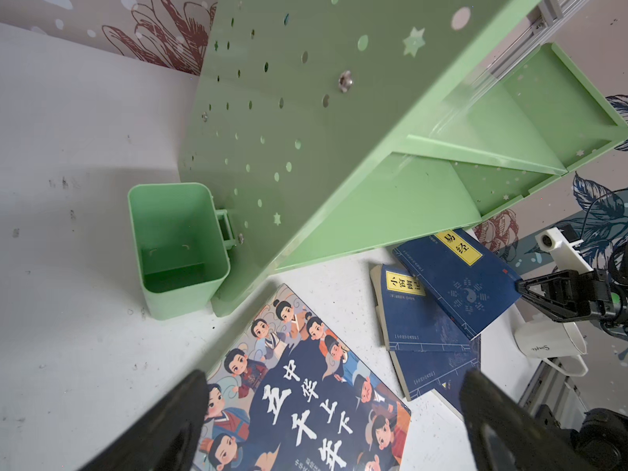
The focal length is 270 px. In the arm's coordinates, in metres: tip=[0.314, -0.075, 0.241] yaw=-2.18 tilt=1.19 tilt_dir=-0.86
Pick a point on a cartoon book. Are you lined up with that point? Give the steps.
Cartoon book: at (302, 409)
Going straight down, the gripper lands at: (200, 424)
Error right in the picture ≈ 0.093 m
Error up in the picture ≈ 0.012 m
Picture right, in the arm's axes = (cos(yaw), sin(yaw)) = (cos(-2.18), sin(-2.18)) = (-0.572, -0.820)
Picture up, in the arm's axes = (-sin(yaw), cos(yaw)) = (0.820, -0.572)
Move = error right × picture right + error up × picture up = 0.093 × (-0.572, -0.820) + 0.012 × (0.820, -0.572) = (-0.043, -0.083) m
Goal = tip + move = (0.314, -0.075) + (-0.043, -0.083) = (0.271, -0.158) m
Length of the move = √((-0.043)² + (-0.083)²) = 0.093 m
Lined up (within 0.02 m)? 0.093 ≥ 0.02, so no
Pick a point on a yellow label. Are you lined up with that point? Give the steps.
Yellow label: at (467, 257)
Going straight down, the gripper lands at: (200, 424)
Error right in the picture ≈ 0.361 m
Error up in the picture ≈ 0.229 m
Picture right, in the arm's axes = (cos(yaw), sin(yaw)) = (cos(-2.18), sin(-2.18)) = (-0.572, -0.820)
Picture up, in the arm's axes = (-sin(yaw), cos(yaw)) = (0.820, -0.572)
Move = error right × picture right + error up × picture up = 0.361 × (-0.572, -0.820) + 0.229 × (0.820, -0.572) = (-0.019, -0.427) m
Goal = tip + move = (0.314, -0.075) + (-0.019, -0.427) = (0.295, -0.502) m
Length of the move = √((-0.019)² + (-0.427)²) = 0.427 m
Lined up (within 0.02 m)? 0.427 ≥ 0.02, so no
